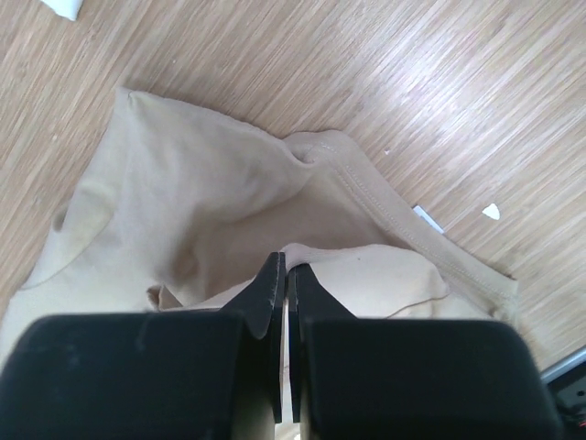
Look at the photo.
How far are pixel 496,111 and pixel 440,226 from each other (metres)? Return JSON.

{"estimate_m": 0.085}

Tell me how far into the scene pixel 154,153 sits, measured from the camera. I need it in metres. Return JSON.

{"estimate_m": 0.237}

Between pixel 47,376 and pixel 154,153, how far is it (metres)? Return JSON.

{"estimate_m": 0.226}

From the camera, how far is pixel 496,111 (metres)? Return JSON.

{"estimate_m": 0.230}

